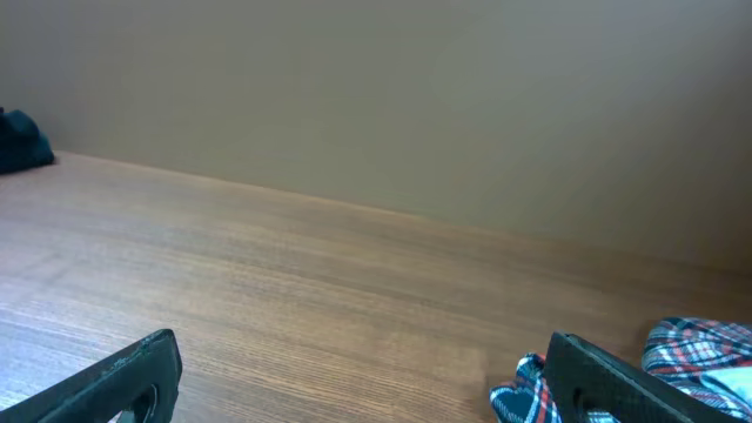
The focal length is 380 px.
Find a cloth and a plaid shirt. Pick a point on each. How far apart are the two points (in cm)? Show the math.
Cloth: pixel (25, 145), depth ~ 62.7 cm
Plaid shirt: pixel (696, 346), depth ~ 33.8 cm
Offset across the image ~ 89.6 cm
Depth offset = 62.7 - 33.8 = 28.9 cm
Straight-line distance = sqrt(offset across the image**2 + depth offset**2) = sqrt(89.6**2 + 28.9**2) = 94.1 cm
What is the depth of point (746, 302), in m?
0.495
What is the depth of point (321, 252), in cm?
49.6
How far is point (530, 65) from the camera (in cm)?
50.6
